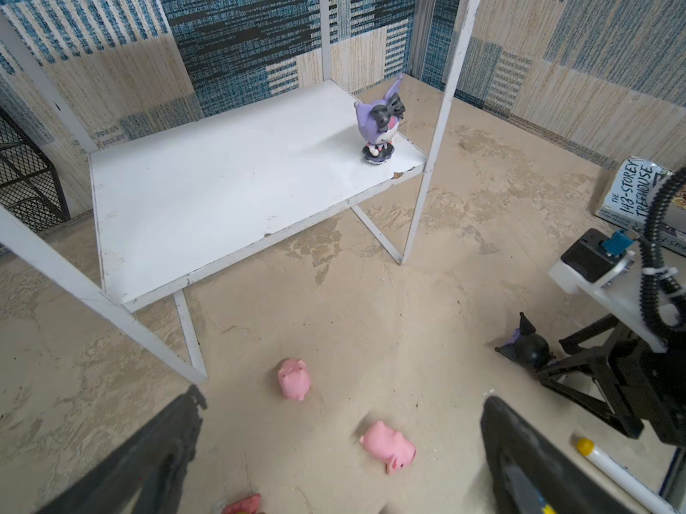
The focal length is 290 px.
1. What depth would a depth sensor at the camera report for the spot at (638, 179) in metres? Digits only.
0.466
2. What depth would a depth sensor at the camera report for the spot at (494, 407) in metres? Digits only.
0.089
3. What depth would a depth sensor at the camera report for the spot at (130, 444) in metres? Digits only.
0.073
